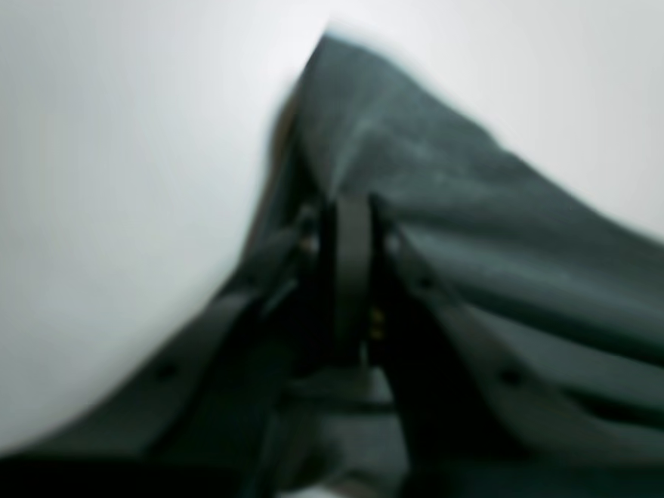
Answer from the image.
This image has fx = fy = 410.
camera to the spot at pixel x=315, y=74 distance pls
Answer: Its depth is about 141 mm.
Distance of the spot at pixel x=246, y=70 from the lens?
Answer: Its depth is about 141 mm.
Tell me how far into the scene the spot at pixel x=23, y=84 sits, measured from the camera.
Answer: Close to 122 mm.
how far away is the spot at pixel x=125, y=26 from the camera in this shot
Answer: 131 mm.
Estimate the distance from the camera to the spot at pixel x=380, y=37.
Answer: The spot at pixel x=380, y=37 sits about 157 mm away.
